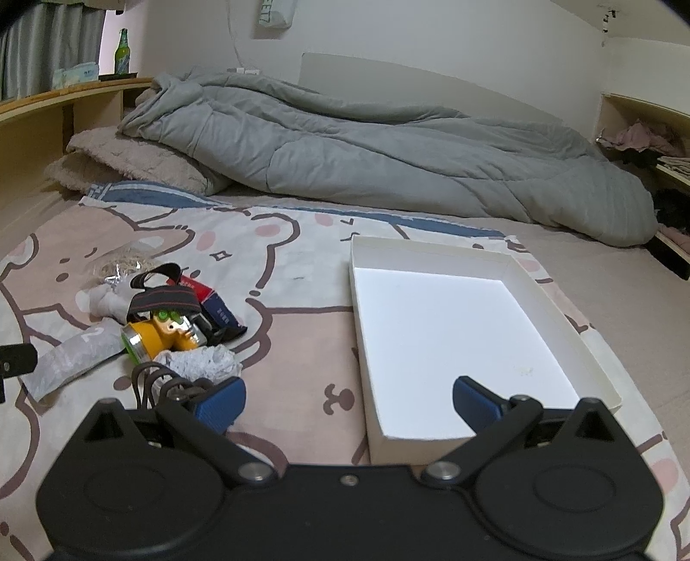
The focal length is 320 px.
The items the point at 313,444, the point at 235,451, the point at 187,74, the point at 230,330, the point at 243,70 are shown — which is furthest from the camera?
the point at 243,70

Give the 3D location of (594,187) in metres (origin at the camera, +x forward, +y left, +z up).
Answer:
(0.831, -0.838, 0.387)

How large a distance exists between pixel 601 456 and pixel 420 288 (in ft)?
1.350

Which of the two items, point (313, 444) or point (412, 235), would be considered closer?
point (313, 444)

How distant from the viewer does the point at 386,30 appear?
92.3cm

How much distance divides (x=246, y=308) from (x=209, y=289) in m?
0.082

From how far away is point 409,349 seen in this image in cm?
34.7

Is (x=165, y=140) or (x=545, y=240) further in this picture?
(x=545, y=240)

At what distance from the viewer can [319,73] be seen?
1.016 metres

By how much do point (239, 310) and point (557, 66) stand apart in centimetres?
163.9

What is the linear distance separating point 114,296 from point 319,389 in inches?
10.65

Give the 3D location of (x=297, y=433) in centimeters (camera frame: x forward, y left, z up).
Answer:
(24.5, 4.5, -11.0)

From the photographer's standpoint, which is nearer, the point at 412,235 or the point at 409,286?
the point at 409,286

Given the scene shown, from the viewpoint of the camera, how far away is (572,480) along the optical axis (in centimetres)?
4.4

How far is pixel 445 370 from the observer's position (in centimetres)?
32.5

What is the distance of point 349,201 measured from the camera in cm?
74.5

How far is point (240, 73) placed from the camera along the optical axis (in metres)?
0.810

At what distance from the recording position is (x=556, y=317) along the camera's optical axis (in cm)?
37.1

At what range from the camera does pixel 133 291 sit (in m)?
0.321

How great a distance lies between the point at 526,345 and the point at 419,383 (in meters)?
0.183

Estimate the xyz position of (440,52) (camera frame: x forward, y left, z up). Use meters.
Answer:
(0.976, -0.356, 0.996)

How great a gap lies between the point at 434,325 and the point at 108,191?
73.9 centimetres

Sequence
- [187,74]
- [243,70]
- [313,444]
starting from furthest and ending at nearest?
[243,70] > [187,74] > [313,444]
